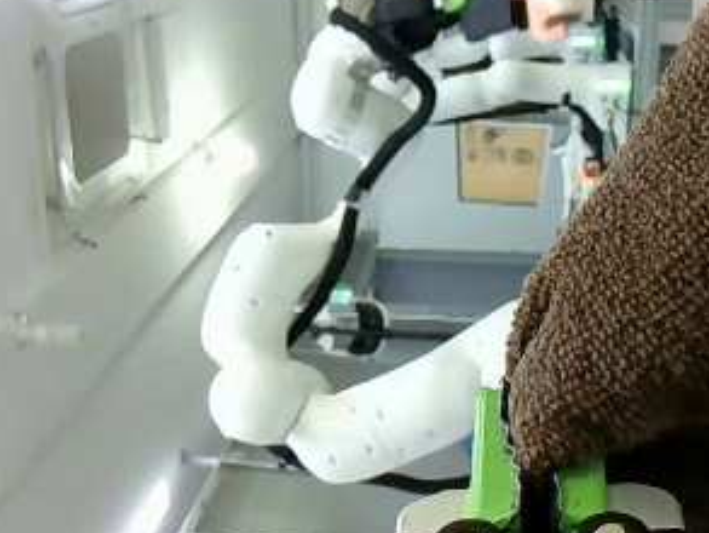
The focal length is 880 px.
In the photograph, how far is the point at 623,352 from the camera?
0.367 ft

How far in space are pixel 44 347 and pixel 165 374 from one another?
108.4 cm

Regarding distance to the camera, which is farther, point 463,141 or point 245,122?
point 245,122

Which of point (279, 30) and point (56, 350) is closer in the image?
point (56, 350)

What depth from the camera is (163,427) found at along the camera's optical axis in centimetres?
380.8

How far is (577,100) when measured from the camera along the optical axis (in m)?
2.324

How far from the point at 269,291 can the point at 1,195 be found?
5.911 feet

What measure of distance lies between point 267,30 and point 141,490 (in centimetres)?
298.0

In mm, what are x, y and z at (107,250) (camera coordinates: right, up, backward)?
(-947, 51, -3301)

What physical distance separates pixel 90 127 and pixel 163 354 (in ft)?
3.771

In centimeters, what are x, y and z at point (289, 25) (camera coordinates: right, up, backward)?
(-44.7, 162.5, -581.2)

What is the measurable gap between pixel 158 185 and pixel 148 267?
364 mm

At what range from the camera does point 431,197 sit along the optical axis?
617.1cm

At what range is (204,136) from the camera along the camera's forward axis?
428.6 centimetres

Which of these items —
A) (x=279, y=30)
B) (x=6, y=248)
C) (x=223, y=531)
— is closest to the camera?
(x=6, y=248)

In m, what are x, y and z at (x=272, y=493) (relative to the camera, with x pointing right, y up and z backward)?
(-0.404, -1.120, -4.257)

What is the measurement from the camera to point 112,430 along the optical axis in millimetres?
3305

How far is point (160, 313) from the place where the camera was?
3.804 meters

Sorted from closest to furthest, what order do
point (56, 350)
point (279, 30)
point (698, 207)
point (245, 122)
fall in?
point (698, 207)
point (56, 350)
point (245, 122)
point (279, 30)

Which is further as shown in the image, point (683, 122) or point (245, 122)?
point (245, 122)

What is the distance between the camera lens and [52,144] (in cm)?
281.7

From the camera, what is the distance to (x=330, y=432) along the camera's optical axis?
3.315 ft
